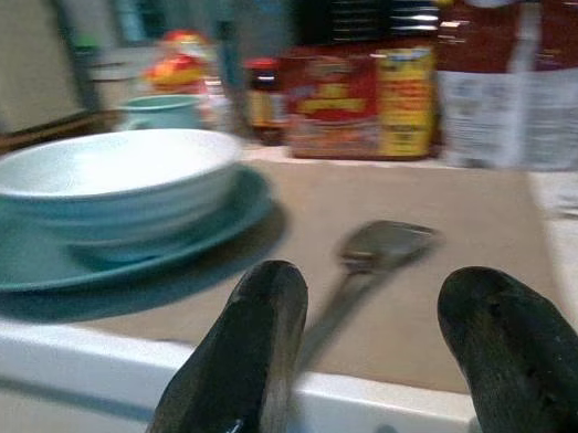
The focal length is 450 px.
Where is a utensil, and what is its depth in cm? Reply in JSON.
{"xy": [382, 245], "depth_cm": 29.1}
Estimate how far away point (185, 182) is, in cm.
25.0
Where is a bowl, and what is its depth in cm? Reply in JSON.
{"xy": [123, 196], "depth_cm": 23.1}
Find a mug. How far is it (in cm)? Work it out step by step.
Location: (165, 112)
Edges: (125, 112), (198, 111)
Apparent span = √((198 - 125)² + (112 - 111)²) = 73 px
Real span ≈ 6.9 cm
Distance from the camera = focal length × real span / apparent span = 450 × 6.9 / 73 = 42.5 cm
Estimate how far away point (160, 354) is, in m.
0.22
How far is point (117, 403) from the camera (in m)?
0.23
